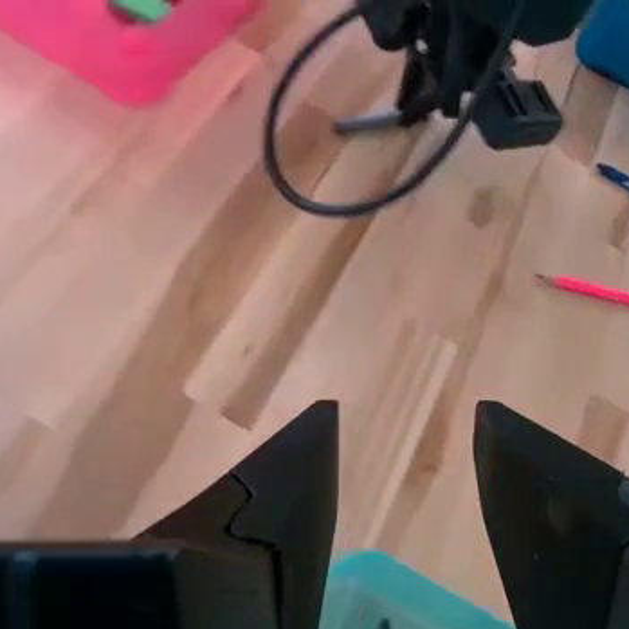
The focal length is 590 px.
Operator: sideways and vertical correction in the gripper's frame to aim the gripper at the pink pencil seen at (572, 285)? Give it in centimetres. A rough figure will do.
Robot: The sideways and vertical offset from the gripper's axis to the pink pencil seen at (572, 285) is 14 centimetres right and 6 centimetres down.
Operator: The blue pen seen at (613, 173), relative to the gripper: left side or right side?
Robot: My answer: right.
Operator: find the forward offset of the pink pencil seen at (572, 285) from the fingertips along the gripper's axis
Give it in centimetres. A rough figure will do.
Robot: The pink pencil seen at (572, 285) is 31 centimetres ahead.
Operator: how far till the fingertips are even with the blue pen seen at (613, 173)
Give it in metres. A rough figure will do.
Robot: About 0.40 metres.
